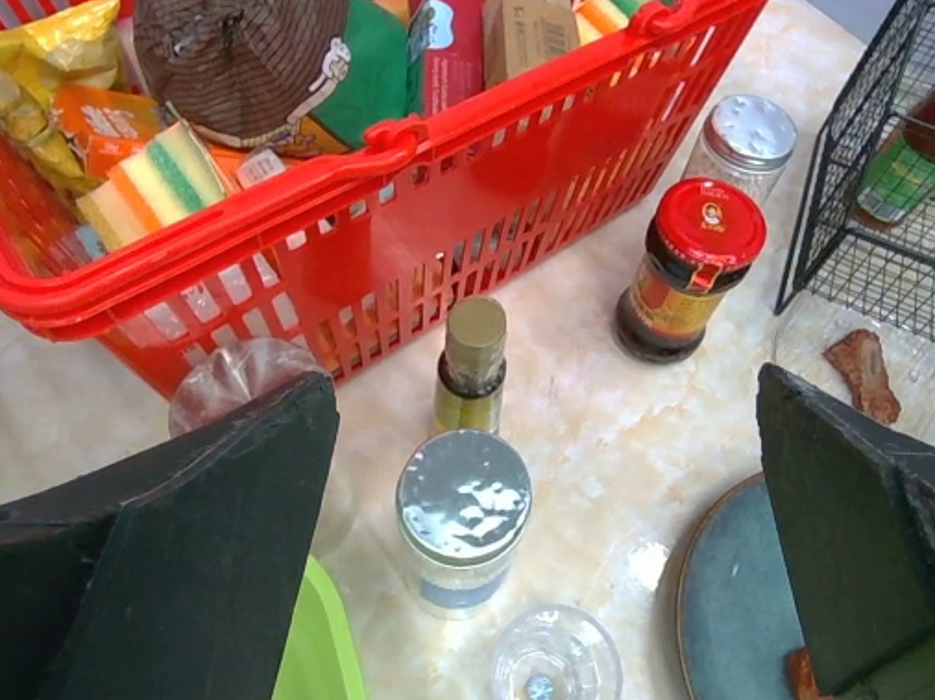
Cutting the photo along a vertical line between the red-lidded jar at (706, 229) and the silver-lidded jar at (464, 488), which half, left or right, would the silver-lidded jar at (464, 488) end up in? -> left
Moving from the small bottle at (473, 366) to the red-lidded jar at (706, 229), does the horizontal pixel coordinate increase? -> yes
If each object's y is its pixel distance from the top edge of the image, which is nearer zero, the red-lidded jar at (706, 229) or the silver-lidded jar at (464, 488)? -> the red-lidded jar
